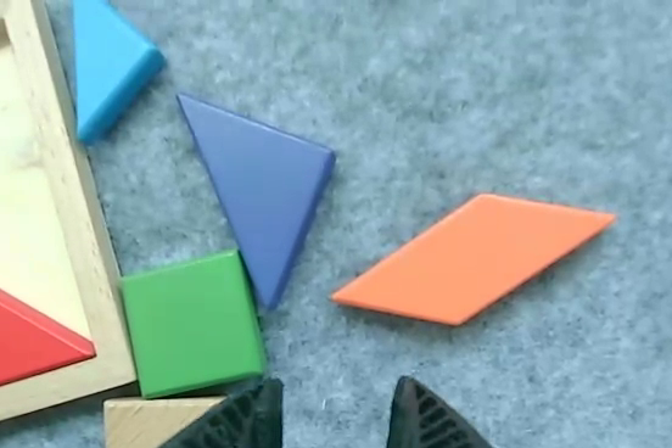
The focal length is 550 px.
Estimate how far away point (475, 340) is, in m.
0.158
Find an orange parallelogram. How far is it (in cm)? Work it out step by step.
Location: (472, 256)
Opposite edges: (446, 216), (500, 298)
Apparent span = √((500 - 446)² + (298 - 216)²) = 98 px
Physical span ≈ 2.7 cm
Distance from the camera = focal length · physical span / apparent span = 550 · 2.7 / 98 = 15.2 cm
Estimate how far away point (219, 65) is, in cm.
16.6
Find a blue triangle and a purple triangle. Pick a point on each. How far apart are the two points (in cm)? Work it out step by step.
Blue triangle: pixel (108, 62), depth ≈ 16.0 cm
Purple triangle: pixel (259, 183), depth ≈ 15.5 cm
Difference in the image plane ≈ 5.7 cm
Depth difference = 16.0 - 15.5 = 0.5 cm
Distance = √(difference in the image plane² + depth difference²) = √(5.7² + 0.5²) = 5.7 cm
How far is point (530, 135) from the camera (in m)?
0.156
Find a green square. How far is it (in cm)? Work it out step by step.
Location: (194, 322)
Opposite edges: (130, 338), (256, 310)
Apparent span = √((256 - 130)² + (338 - 310)²) = 129 px
Physical span ≈ 3.7 cm
Distance from the camera = focal length · physical span / apparent span = 550 · 3.7 / 129 = 15.8 cm
